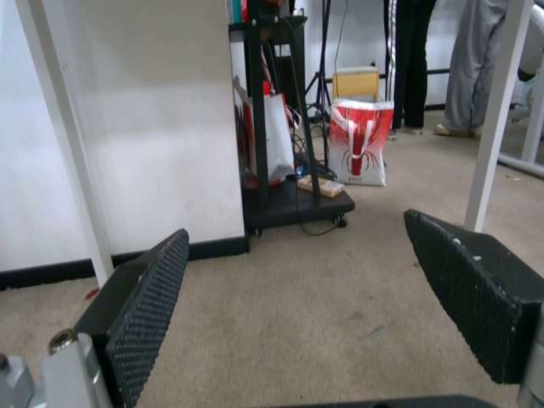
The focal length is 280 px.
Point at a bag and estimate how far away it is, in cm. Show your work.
Position in the image: (360, 123)
Opposite edges: (330, 140), (385, 143)
Apparent size = √((385 - 330)² + (143 - 140)²) = 55 px
True size ≈ 26.0 cm
Depth = focal length × true size / apparent size = 280 × 26.0 / 55 = 132.4 cm
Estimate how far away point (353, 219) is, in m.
1.129
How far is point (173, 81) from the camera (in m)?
0.789
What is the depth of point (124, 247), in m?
0.903
